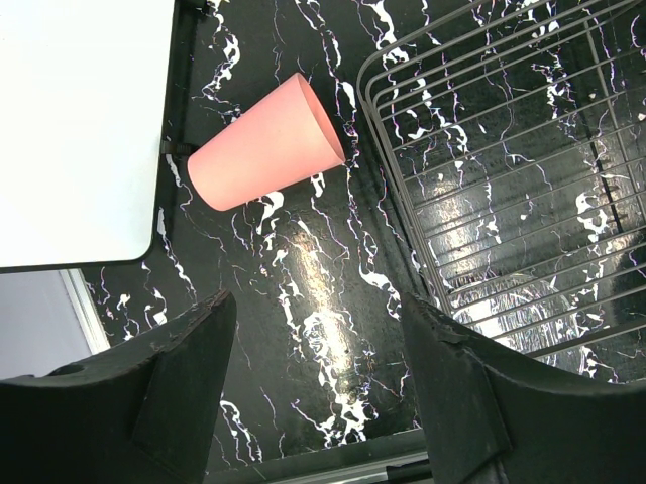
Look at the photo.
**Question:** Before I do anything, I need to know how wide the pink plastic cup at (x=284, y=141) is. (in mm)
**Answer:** about 71 mm

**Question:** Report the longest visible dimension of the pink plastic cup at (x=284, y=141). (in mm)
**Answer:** about 141 mm

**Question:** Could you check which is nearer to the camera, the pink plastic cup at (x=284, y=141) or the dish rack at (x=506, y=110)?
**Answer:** the pink plastic cup

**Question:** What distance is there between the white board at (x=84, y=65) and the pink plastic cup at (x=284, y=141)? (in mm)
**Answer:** about 179 mm

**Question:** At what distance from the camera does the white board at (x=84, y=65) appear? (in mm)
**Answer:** about 324 mm

